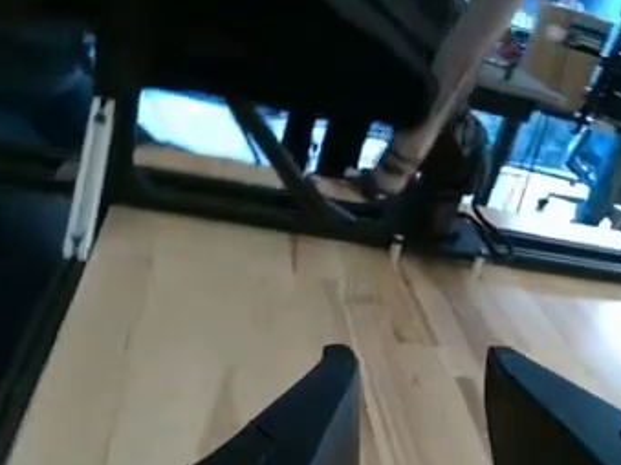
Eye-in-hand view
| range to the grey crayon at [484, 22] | 10.1 cm. |
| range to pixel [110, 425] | 38.4 cm. |
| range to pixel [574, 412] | 7.3 cm. |
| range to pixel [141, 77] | 14.3 cm. |
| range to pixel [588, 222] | 302.6 cm. |
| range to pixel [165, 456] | 37.1 cm. |
